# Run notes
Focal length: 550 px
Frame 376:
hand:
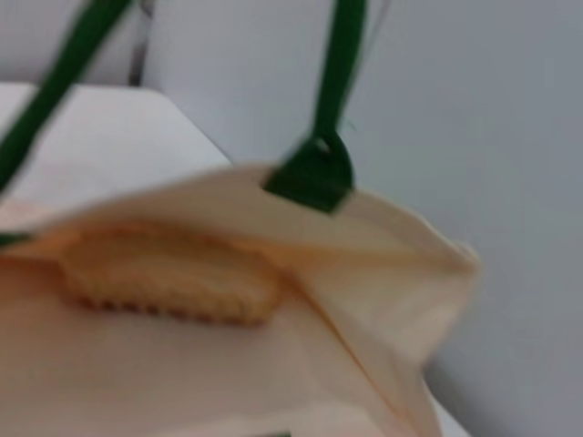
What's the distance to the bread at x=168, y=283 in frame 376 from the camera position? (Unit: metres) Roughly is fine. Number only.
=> 0.34
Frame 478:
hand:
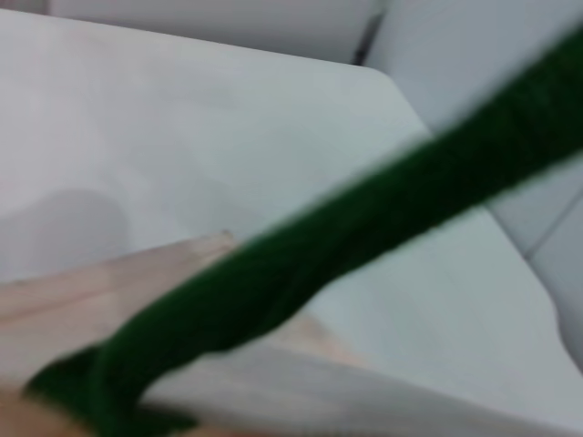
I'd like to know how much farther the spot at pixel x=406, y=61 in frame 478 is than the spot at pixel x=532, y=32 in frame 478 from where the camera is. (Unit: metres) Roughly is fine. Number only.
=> 0.16
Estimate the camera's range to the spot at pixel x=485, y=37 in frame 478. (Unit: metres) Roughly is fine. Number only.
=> 0.52
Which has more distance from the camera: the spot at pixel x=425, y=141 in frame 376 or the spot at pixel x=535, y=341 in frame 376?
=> spot at pixel x=425, y=141 in frame 376
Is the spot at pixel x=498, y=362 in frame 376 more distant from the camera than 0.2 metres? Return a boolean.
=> true
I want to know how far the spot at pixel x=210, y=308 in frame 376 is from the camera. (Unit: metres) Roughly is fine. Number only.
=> 0.35
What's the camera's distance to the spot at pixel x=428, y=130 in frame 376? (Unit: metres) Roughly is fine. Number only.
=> 0.41
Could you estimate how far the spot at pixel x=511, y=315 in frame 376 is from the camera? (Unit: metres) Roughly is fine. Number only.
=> 0.37
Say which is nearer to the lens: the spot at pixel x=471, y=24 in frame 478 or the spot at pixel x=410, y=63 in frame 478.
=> spot at pixel x=471, y=24 in frame 478
